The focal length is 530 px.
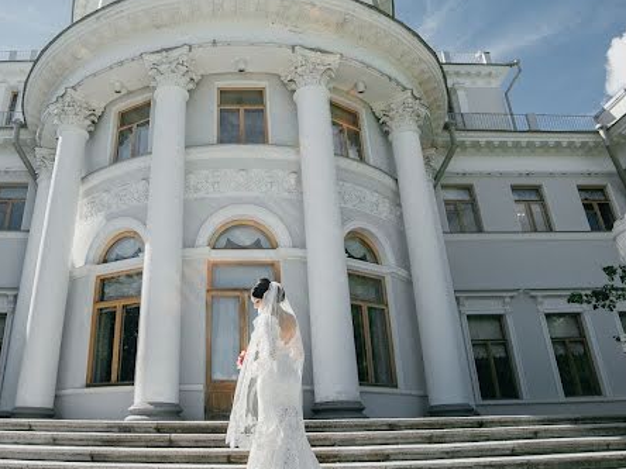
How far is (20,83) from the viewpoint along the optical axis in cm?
2046

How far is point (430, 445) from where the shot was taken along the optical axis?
24.3 feet

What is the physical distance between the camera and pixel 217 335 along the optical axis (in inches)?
437

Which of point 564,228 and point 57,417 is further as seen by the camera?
point 564,228

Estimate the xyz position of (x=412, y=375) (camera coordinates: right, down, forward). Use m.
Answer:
(2.10, 3.07, 12.53)

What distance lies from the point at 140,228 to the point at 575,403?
12.9 meters

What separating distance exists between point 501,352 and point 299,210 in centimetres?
851

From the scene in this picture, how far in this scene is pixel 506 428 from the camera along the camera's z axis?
8259 millimetres

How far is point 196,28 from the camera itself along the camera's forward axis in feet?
41.2

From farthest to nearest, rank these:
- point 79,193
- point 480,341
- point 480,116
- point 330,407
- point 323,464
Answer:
point 480,116 → point 480,341 → point 79,193 → point 330,407 → point 323,464

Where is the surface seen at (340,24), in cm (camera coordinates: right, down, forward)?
(62, -531, 1324)

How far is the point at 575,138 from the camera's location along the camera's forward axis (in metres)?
19.5

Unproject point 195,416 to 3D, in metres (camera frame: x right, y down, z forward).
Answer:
(-2.36, 3.51, 10.48)

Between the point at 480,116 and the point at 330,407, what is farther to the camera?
the point at 480,116

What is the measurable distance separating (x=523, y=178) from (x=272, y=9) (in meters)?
11.0

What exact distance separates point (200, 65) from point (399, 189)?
19.3ft

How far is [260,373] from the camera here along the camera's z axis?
4629 millimetres

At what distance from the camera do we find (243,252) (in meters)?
11.5

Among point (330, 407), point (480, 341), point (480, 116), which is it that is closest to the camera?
point (330, 407)

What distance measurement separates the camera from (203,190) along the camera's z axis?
469 inches

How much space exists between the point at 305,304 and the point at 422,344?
10.1ft

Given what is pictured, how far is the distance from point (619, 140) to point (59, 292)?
1846cm

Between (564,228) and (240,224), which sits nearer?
(240,224)
